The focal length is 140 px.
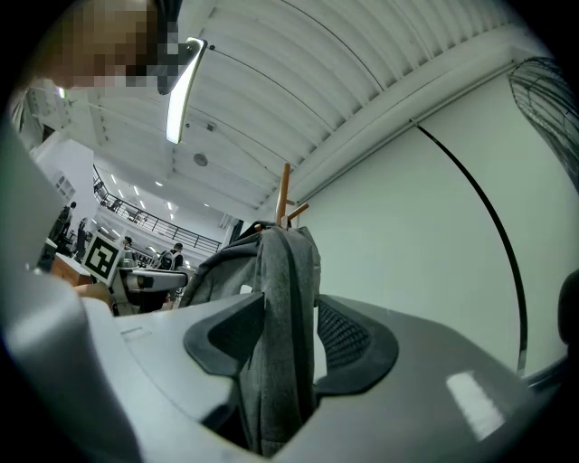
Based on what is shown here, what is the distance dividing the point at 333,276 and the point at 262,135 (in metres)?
1.740

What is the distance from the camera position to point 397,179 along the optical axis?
87.2 cm

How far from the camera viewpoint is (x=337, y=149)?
132.0 centimetres

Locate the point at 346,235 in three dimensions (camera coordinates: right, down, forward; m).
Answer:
(0.473, 0.052, 1.116)

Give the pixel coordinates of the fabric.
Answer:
[280, 325]

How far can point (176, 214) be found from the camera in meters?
5.680

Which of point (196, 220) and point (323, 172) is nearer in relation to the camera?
point (323, 172)

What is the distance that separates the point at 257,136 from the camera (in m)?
1.479

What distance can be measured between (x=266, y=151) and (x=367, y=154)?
4.081 feet

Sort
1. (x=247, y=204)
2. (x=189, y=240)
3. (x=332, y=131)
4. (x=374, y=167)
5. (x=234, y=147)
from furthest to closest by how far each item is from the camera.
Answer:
(x=189, y=240), (x=247, y=204), (x=234, y=147), (x=332, y=131), (x=374, y=167)

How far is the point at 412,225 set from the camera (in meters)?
0.690

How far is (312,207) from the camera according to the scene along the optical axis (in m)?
1.711

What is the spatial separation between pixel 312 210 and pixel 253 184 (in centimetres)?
115.2

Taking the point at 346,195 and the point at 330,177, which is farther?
the point at 330,177

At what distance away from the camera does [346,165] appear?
55.55 inches

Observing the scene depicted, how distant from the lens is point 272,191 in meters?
2.312

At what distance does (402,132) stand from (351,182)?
0.729 m

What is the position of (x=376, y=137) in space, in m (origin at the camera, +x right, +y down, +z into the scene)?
(0.870, -0.933, 1.087)
